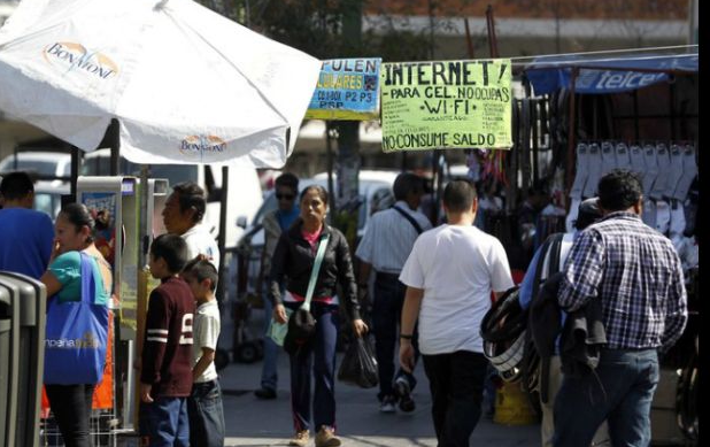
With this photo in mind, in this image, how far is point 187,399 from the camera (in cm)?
1585

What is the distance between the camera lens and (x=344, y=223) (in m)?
31.4

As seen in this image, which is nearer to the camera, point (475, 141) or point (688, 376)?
point (688, 376)

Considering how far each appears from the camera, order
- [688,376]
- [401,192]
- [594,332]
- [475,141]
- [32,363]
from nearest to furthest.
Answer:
1. [32,363]
2. [594,332]
3. [688,376]
4. [475,141]
5. [401,192]

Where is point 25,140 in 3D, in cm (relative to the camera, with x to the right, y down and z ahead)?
(-817, -205, 7118)

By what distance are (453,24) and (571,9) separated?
2171 cm

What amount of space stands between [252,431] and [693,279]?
3784mm

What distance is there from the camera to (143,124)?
1521 centimetres

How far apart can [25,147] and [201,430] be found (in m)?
54.8

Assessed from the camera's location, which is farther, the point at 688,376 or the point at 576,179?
the point at 576,179

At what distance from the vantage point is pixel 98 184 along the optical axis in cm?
1595

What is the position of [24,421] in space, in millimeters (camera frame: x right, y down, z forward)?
(-1141, 683, 9909)

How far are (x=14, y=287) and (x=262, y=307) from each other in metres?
19.4

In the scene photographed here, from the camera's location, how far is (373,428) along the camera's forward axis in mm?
21687

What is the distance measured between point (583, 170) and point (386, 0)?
21.5 meters

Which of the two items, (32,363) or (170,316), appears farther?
(170,316)

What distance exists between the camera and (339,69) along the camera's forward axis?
770 inches

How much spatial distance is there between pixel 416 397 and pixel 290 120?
8.88m

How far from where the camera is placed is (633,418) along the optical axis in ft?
44.3

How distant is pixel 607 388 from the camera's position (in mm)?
13369

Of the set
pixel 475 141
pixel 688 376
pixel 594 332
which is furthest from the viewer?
pixel 475 141

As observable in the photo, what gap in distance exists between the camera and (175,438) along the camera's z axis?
15.2 m

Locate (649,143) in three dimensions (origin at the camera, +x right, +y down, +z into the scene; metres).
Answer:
(2.18, -0.59, 21.27)
